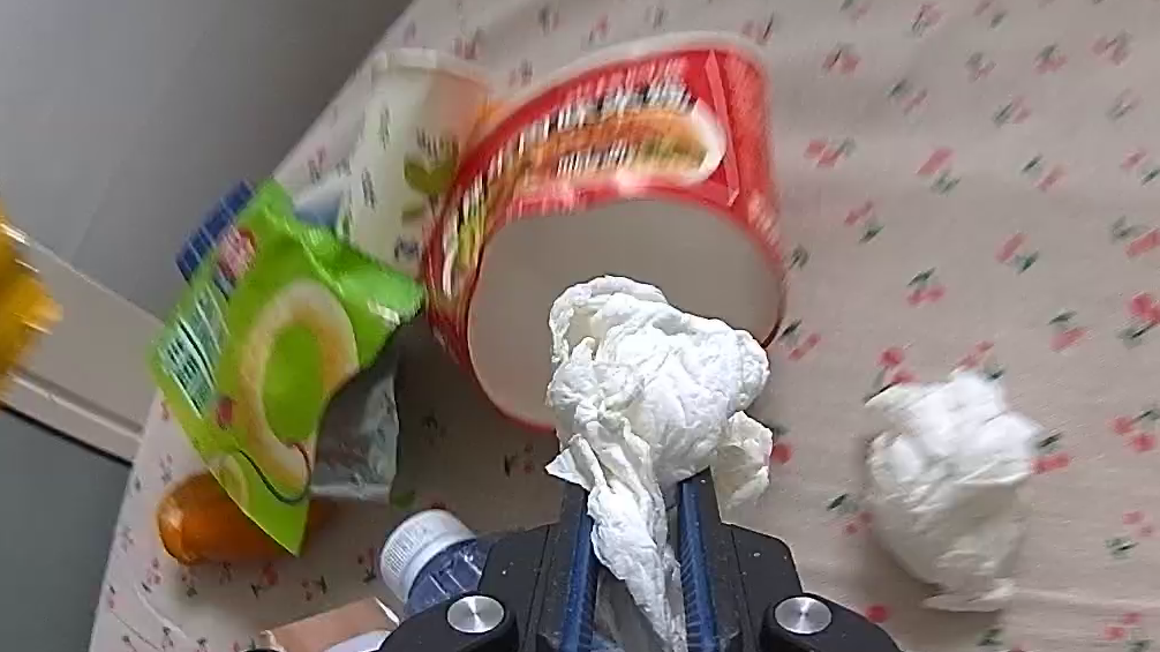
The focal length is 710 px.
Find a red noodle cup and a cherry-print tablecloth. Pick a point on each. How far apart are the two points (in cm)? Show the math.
Red noodle cup: at (622, 199), depth ≈ 16.2 cm
Cherry-print tablecloth: at (1106, 129), depth ≈ 21.2 cm
Gap in the image plane ≈ 17.6 cm
Depth gap = 21.2 − 16.2 = 5.0 cm
Distance = √(gap in the image plane² + depth gap²) = √(17.6² + 5.0²) = 18.3 cm
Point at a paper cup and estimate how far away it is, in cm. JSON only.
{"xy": [403, 152], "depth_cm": 21.3}
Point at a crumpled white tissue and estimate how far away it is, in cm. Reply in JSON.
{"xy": [656, 383], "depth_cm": 12.3}
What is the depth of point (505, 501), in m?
0.230
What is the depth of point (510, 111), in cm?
22.3
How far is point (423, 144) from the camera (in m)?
0.213
